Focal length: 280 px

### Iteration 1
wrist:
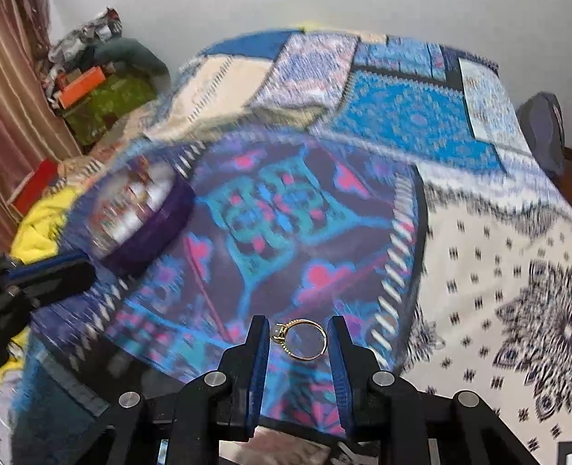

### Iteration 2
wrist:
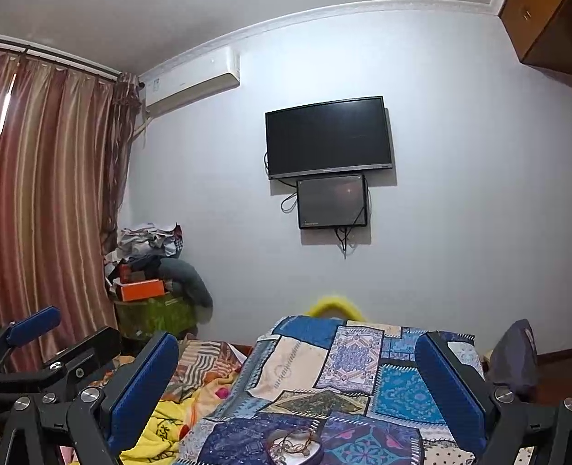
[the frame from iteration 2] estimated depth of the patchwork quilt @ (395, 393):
64.4 centimeters.
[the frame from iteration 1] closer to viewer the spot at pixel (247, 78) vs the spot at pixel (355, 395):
The spot at pixel (355, 395).
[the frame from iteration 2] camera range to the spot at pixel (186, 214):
200.7 centimeters.
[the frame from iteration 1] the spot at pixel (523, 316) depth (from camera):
11.2 centimeters.
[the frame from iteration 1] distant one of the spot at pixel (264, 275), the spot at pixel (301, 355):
The spot at pixel (264, 275).
